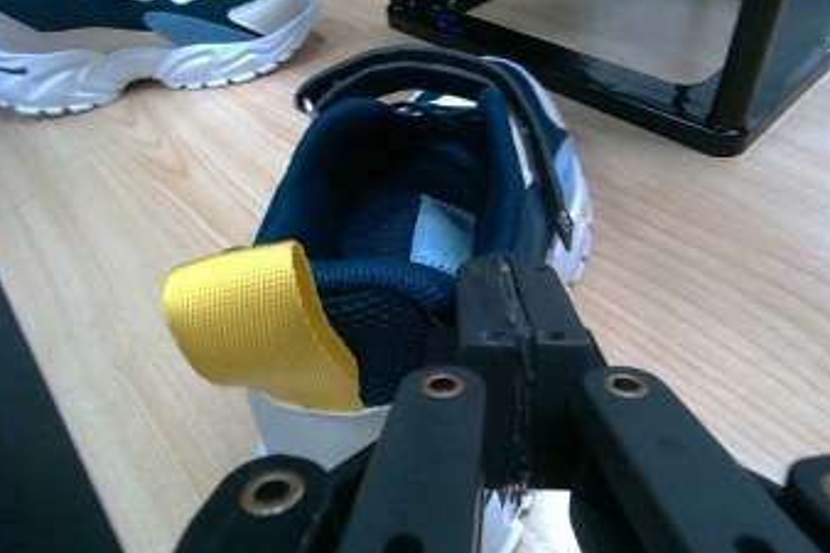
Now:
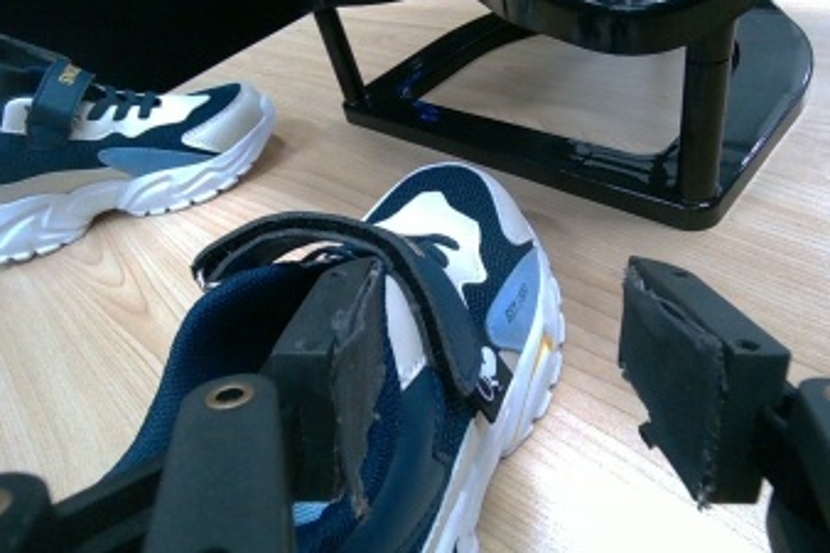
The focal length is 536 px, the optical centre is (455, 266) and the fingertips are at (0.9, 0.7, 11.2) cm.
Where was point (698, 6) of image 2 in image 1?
out of view
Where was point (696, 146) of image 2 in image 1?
[738, 72]
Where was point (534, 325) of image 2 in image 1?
[576, 201]
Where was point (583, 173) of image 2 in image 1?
[619, 93]
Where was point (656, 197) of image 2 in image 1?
[689, 121]
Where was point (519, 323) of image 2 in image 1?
[569, 188]
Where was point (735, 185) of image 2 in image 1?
[763, 121]
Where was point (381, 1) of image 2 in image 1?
out of view
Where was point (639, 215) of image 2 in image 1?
[669, 137]
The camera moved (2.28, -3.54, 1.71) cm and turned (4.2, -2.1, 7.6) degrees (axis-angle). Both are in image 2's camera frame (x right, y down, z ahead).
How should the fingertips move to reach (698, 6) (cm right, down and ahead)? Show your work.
Match in image 1: out of view, so can't triangulate
Estimated depth ≈ 17.5 cm
Right of the camera = (x - centre x) · depth / focal length = (698 - 455) · 17.5 / 536 = 7.9 cm
Down from the camera = (y - centre y) · depth / focal length = (6 - 266) · 17.5 / 536 = -8.5 cm
Offset = (right, down, depth) - fingertips = (7.9, -8.5, 17.5) - (0.9, 0.7, 11.2) = (7.0, -9.2, 6.3) cm
Would closing now pinch that exact spot? no
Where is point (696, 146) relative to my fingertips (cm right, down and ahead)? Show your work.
Match in image 1: (738, 72)
Lens distortion: small
Corrected for the turn = (738, 72) rotated by (-4.2, 2.1, -7.6) degrees = (730, 76)
Parallax in y = 76 - 146 = -70 px
Pixels from centre = 76 - 266 = -190 px
Depth = (focal length · move down - pixels from centre · move ahead) / parallax = (536 · (-3.54) - (-190) · 1.71) / (-70) = (-1897.44 - (-324.9)) / (-70) = -1572.54 / (-70) = 22.5 cm
Right of the camera = (x - centre x) · depth / focal length = (696 - 455) · 22.5 / 536 = 10.1 cm
Down from the camera = (y - centre y) · depth / focal length = (146 - 266) · 22.5 / 536 = -5.0 cm
Offset = (right, down, depth) - fingertips = (10.1, -5.0, 22.5) - (0.9, 0.7, 11.2) = (9.2, -5.7, 11.3) cm
Would closing now pinch that exact spot? no
